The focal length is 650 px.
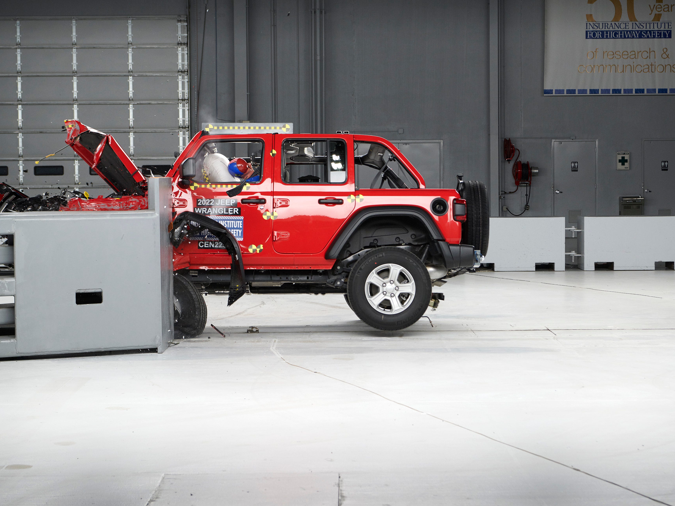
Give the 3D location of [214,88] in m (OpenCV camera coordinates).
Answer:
(-3.08, -4.14, 16.31)

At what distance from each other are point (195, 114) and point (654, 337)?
42.4ft

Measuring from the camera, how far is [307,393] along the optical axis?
403cm

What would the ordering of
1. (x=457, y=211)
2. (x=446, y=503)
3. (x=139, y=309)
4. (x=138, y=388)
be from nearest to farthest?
1. (x=446, y=503)
2. (x=138, y=388)
3. (x=139, y=309)
4. (x=457, y=211)

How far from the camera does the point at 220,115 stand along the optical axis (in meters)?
16.3

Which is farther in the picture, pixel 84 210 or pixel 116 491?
pixel 84 210

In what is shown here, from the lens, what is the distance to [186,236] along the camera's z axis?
5934 millimetres

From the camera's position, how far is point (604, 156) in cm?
1656

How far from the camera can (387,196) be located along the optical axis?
20.4ft

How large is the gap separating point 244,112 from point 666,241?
33.3 ft

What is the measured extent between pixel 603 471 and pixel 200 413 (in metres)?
2.11

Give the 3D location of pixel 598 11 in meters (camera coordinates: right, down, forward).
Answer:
(6.60, -6.12, 16.19)

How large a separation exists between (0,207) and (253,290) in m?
5.91

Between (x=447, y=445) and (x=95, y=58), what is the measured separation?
51.4 feet

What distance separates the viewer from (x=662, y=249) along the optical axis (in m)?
13.3

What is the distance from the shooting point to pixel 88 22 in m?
16.1

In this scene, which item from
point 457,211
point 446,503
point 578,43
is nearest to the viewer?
point 446,503

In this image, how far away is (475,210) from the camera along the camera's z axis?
21.1 feet

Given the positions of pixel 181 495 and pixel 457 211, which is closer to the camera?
pixel 181 495

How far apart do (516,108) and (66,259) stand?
45.5ft

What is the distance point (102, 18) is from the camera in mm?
16036

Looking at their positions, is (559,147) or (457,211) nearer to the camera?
(457,211)

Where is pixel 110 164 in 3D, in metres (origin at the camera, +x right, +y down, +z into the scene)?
(-2.17, -0.85, 6.21)
